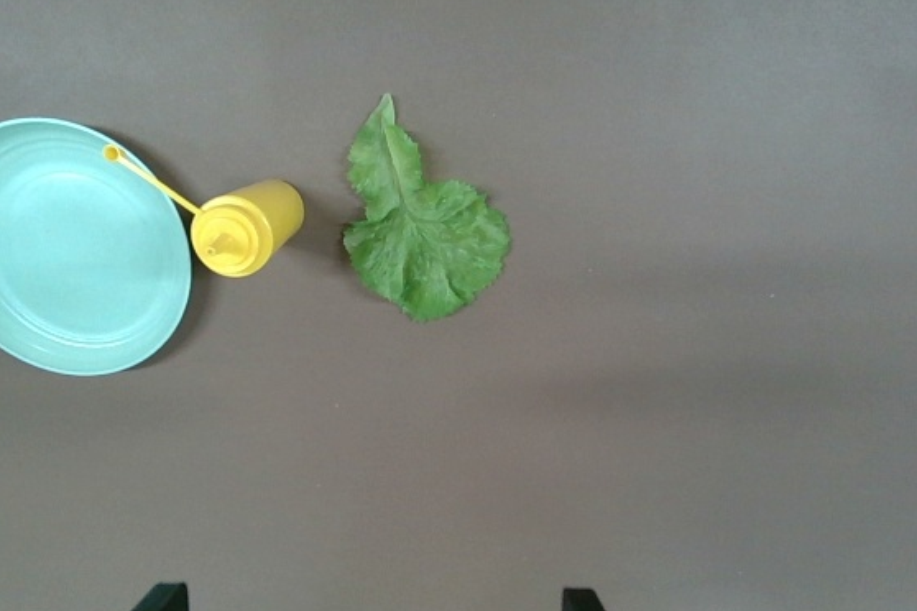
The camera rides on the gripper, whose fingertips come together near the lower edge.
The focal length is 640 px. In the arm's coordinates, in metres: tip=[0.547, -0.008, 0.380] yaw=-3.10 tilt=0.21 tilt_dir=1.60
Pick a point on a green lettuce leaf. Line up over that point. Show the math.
Green lettuce leaf: pixel (428, 245)
Spot straight below the gripper: (405, 298)
Error right in the picture ≈ 0.018 m
Error up in the picture ≈ 0.042 m
Picture right, in the arm's axes = (cos(yaw), sin(yaw)) = (cos(-3.10), sin(-3.10)) = (-0.999, -0.042)
Picture up, in the arm's axes = (-sin(yaw), cos(yaw)) = (0.042, -0.999)
Move = error right · picture right + error up · picture up = 0.018 · (-0.999, -0.042) + 0.042 · (0.042, -0.999) = (-0.016, -0.043) m
Target = tip + move = (0.547, -0.008) + (-0.016, -0.043) = (0.531, -0.051) m
Distance to move = √((-0.016)² + (-0.043)²) = 0.046 m
Lined up before moving (within 0.02 m)? 0.046 ≥ 0.02, so no
